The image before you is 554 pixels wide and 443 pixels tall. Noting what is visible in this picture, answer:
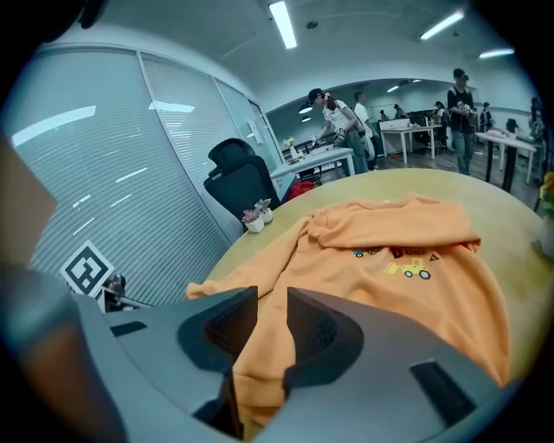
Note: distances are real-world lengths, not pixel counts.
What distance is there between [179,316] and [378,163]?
3.777 metres

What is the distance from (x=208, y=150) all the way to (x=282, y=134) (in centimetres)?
344.0

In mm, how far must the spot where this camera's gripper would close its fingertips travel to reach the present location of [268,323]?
116

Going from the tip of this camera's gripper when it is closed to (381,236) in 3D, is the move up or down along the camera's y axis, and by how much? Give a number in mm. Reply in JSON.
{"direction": "up", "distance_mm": 29}

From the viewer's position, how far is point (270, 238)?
0.405 metres

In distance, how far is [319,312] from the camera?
7.0cm

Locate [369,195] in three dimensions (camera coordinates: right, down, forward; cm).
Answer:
(31.4, -9.5, 36.9)

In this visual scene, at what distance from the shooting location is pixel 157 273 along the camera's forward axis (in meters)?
0.486

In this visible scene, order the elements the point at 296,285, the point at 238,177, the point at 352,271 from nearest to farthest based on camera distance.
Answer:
the point at 352,271, the point at 296,285, the point at 238,177

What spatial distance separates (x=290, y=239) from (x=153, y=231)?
681 millimetres

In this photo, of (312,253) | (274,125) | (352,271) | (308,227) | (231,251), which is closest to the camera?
(352,271)

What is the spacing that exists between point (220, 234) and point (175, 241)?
35.6 cm

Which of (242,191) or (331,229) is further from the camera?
(242,191)

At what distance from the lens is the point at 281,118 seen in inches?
129.27

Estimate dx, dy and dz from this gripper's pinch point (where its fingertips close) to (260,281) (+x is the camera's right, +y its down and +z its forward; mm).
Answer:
(-20, 63, 142)

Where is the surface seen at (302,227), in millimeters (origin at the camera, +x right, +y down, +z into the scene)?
(72, 11, 323)

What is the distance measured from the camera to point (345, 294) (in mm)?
160

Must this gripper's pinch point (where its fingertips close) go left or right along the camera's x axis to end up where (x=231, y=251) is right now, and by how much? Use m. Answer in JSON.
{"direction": "left", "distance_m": 0.140}

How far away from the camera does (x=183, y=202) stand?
710mm

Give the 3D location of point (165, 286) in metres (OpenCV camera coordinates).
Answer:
(-0.540, 0.316, 0.504)

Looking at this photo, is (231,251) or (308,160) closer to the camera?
(231,251)

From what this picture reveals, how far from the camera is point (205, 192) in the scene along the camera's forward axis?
87.2 cm

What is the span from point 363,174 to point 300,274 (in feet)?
1.913

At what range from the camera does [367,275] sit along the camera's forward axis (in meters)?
0.151

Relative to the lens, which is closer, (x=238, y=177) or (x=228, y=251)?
(x=228, y=251)

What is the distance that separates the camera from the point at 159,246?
0.535m

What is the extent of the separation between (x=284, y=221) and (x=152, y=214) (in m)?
0.668
